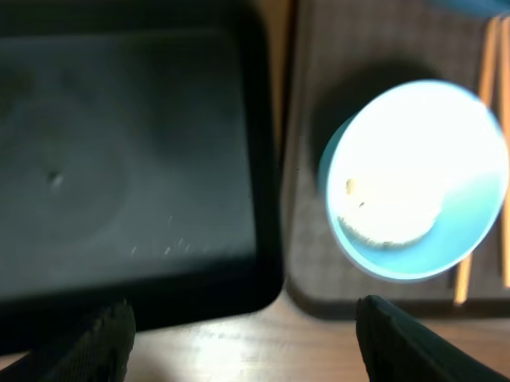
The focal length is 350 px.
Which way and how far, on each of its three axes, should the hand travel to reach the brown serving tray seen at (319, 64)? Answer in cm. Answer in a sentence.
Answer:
Relative to the gripper's fingertips, the brown serving tray seen at (319, 64) is positioned 5.2 cm right, 4.7 cm up and 17.6 cm forward.
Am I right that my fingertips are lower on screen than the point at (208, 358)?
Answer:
No.
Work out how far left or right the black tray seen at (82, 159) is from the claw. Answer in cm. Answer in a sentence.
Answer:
Centering the tool tip on the black tray seen at (82, 159) calls for a sideways translation of 9.9 cm left.
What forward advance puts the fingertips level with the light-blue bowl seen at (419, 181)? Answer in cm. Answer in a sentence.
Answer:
Measured along the approach axis, the fingertips are short of the light-blue bowl seen at (419, 181) by 15.7 cm.
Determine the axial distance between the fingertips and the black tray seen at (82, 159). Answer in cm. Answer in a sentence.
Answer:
The black tray seen at (82, 159) lies ahead of the gripper tips, along the gripper axis, by 13.0 cm.
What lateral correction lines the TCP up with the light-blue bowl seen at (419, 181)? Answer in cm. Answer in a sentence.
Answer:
The left/right gap between the gripper fingers and the light-blue bowl seen at (419, 181) measures 12.9 cm right.
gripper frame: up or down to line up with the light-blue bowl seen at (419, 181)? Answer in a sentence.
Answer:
To aim directly at the light-blue bowl seen at (419, 181), the end effector must shift, in its own frame, down.
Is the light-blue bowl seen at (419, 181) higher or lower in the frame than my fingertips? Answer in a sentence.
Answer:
In the frame, the light-blue bowl seen at (419, 181) appears higher than the fingertips.
